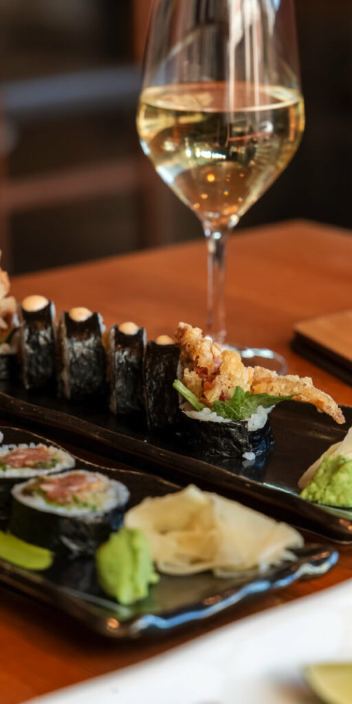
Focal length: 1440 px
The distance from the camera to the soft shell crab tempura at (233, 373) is 64.6 centimeters.
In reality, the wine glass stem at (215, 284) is 0.9 centimeters wide.
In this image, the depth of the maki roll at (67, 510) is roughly 54.6 centimeters.
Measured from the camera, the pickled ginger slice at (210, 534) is 52.7 centimeters away.
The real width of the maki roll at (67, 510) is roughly 4.4 centimeters.
